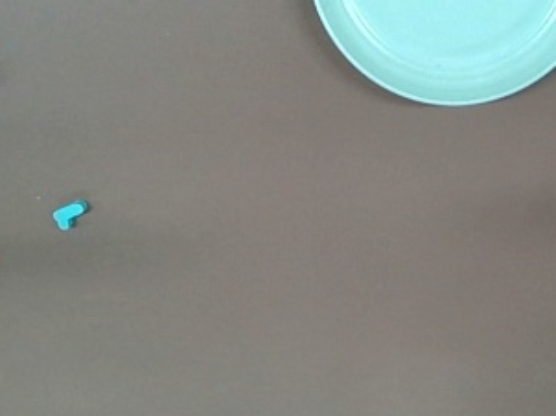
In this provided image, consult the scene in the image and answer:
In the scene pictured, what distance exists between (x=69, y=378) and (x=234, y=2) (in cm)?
35.6

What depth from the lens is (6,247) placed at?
61.1cm

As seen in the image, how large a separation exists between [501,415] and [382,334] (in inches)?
5.16

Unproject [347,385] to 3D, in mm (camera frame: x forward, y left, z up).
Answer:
(611, -60, -152)

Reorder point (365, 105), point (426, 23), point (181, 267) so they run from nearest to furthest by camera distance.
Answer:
point (426, 23), point (365, 105), point (181, 267)

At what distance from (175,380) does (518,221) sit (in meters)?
0.32

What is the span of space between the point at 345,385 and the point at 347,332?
53 millimetres

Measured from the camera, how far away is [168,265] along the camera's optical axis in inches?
23.44

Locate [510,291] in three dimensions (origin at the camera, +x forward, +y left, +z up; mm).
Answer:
(555, -187, -68)

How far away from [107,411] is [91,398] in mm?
18

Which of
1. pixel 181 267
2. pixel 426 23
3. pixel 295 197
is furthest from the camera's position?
pixel 181 267

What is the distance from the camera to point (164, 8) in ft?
1.70

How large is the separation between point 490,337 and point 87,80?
1.223ft

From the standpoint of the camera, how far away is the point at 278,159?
0.55 m

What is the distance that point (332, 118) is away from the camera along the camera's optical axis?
527 mm

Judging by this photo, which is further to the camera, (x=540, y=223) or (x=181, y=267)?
(x=181, y=267)

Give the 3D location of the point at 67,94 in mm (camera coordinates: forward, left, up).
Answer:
(554, 153, 84)

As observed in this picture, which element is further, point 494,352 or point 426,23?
point 494,352

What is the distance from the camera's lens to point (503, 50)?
1.581ft

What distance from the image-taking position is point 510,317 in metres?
0.56

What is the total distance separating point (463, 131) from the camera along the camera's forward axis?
0.51 m

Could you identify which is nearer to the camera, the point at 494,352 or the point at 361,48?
the point at 361,48

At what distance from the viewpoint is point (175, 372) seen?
63.3cm
